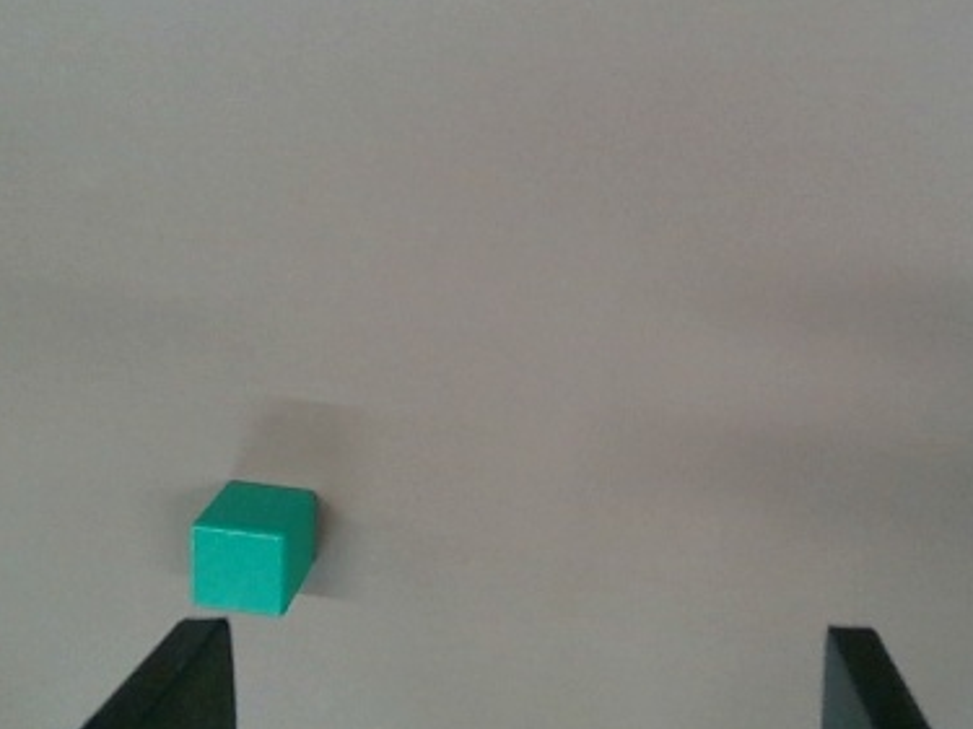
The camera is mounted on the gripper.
**Question:** Before the grasp: does the green cube @ (255, 533) fit within a 10 centimeters grip aperture?
**Answer:** yes

